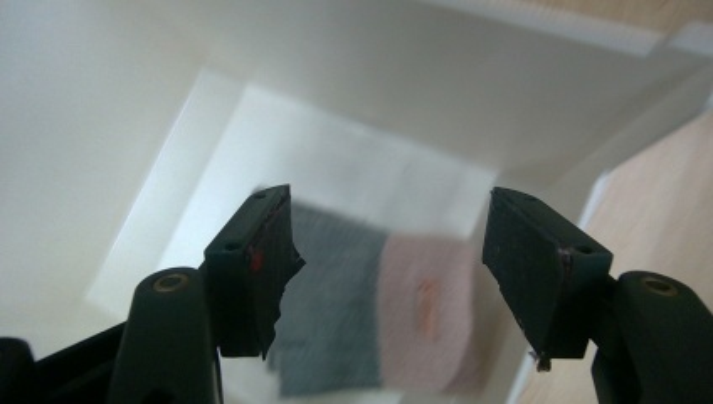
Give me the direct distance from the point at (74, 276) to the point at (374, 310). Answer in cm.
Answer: 21.6 centimetres
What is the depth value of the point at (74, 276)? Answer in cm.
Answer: 26.0 centimetres
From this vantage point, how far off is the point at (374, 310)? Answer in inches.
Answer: 9.0 inches
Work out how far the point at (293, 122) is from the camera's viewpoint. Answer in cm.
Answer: 27.1 centimetres
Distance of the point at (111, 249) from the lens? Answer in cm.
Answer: 28.0 centimetres
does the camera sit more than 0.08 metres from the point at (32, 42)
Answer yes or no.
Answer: yes
